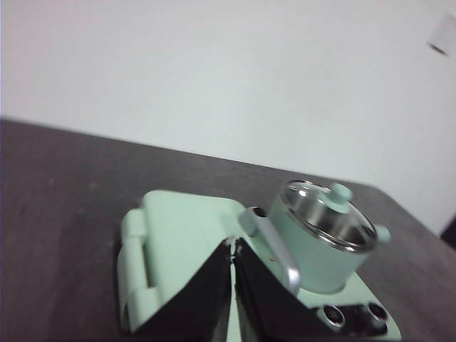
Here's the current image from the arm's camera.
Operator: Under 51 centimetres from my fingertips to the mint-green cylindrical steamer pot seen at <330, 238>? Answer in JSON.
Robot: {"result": true}
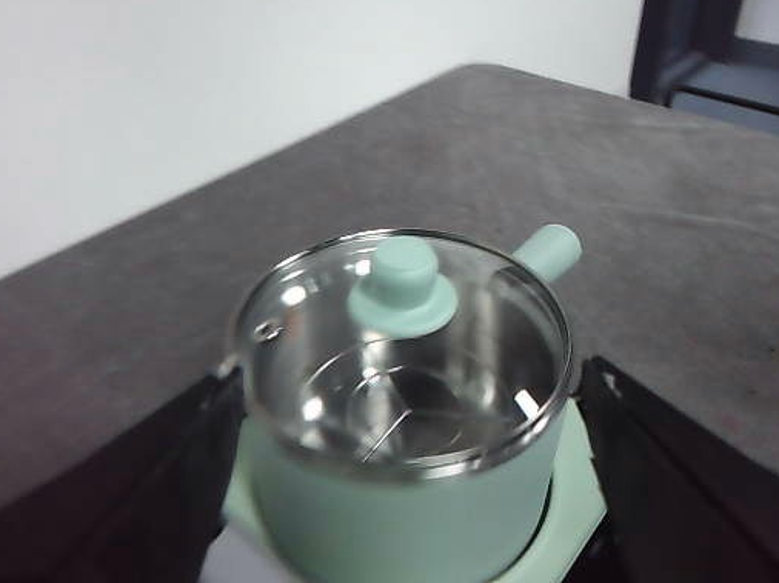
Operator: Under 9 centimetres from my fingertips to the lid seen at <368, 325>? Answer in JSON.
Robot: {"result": false}
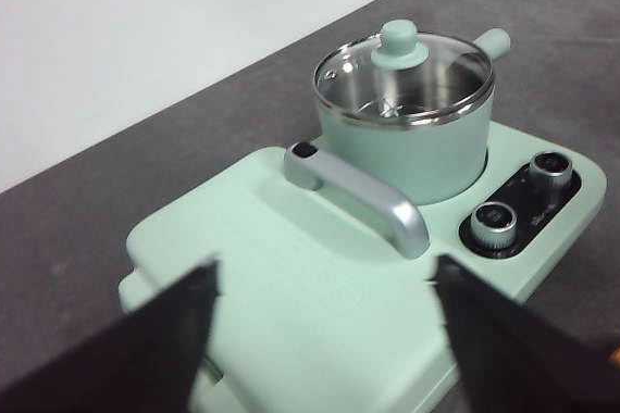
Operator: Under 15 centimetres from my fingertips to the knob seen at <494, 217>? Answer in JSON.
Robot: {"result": false}
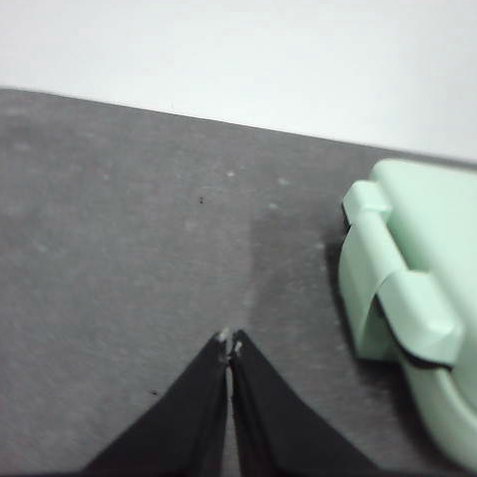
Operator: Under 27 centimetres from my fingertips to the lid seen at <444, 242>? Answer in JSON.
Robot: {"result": true}
